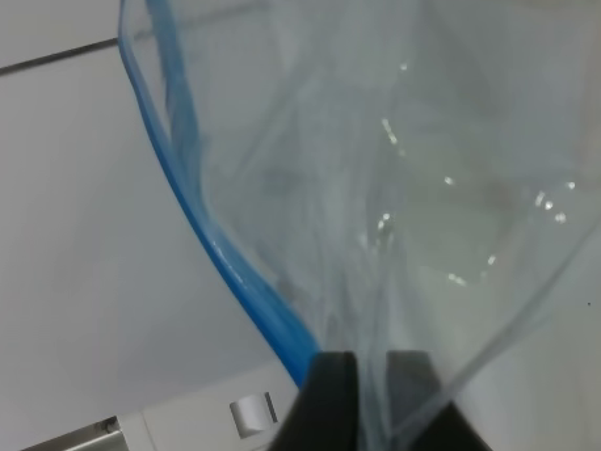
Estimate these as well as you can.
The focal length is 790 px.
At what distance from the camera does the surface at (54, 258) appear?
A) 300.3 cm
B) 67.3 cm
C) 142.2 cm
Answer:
B
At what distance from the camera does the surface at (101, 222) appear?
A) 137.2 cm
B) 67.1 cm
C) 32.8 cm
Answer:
B
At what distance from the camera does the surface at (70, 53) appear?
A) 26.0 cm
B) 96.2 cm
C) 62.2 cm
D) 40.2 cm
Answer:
C
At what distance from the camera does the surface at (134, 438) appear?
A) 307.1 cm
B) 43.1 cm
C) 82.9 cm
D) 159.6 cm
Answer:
C
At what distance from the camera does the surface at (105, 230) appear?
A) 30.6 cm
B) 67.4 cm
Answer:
B
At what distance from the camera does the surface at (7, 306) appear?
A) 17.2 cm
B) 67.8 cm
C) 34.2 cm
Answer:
B
